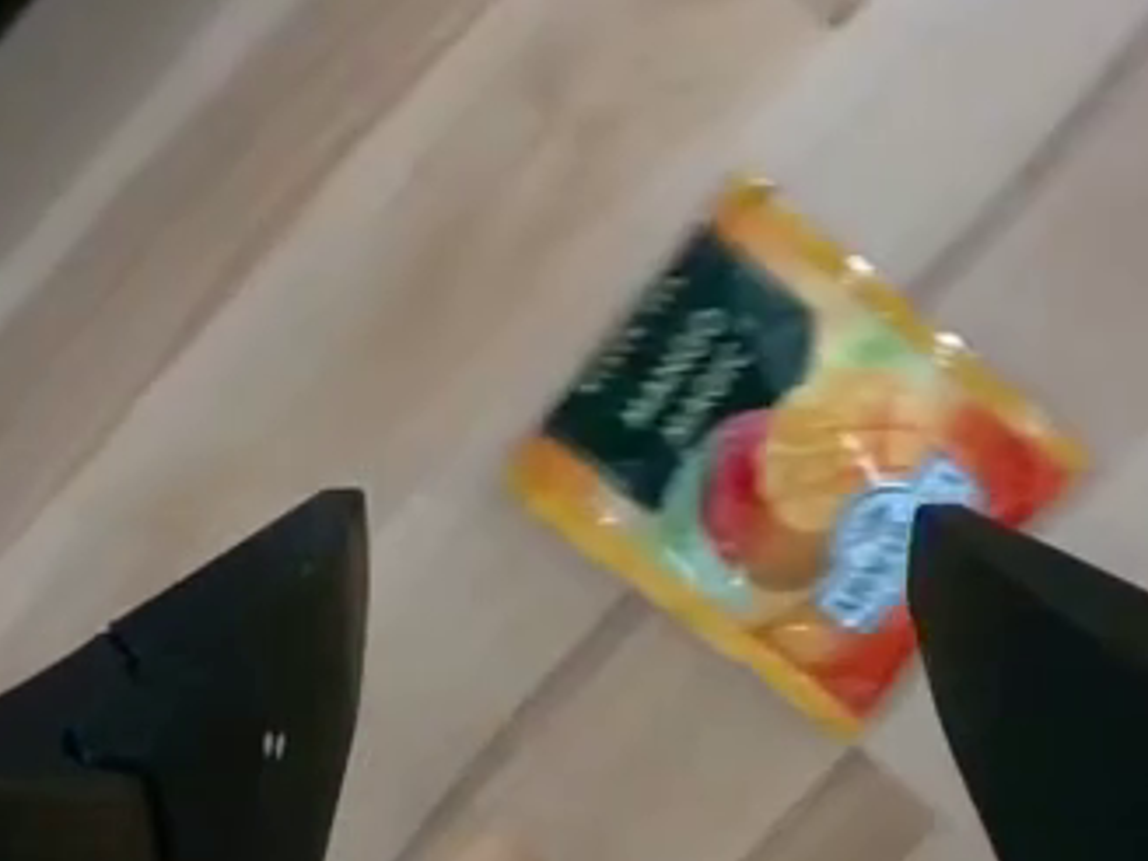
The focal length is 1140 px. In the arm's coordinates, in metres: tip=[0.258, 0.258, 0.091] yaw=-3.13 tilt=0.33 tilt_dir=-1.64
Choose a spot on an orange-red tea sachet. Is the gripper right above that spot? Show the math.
Orange-red tea sachet: pixel (796, 453)
Where the gripper would land: (602, 453)
Error right in the image: about 0.033 m
Error up in the image: about 0.000 m
Image right, in the arm's axes = (cos(yaw), sin(yaw)) = (cos(-3.13), sin(-3.13)) = (-1.000, -0.012)
Image up, in the arm's axes = (-sin(yaw), cos(yaw)) = (0.012, -1.000)
Move = error right * image right + error up * image up = 0.033 * (-1.000, -0.012) + 0.000 * (0.012, -1.000) = (-0.033, 0.000) m
New position = tip + move = (0.258, 0.258) + (-0.033, 0.000) = (0.225, 0.258) m
Length of the move = sqrt((-0.033)^2 + 0.000^2) = 0.033 m
Lined up (within 0.02 m)? 0.033 >= 0.02, so no
